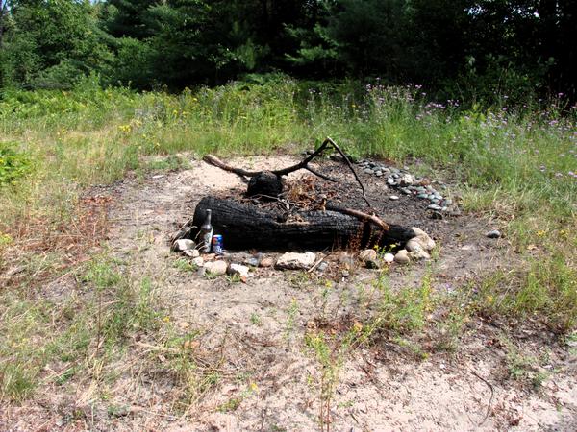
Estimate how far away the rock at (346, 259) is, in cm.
376.0
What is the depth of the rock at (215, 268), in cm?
355.1
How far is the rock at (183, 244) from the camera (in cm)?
383.9
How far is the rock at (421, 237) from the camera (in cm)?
395.5
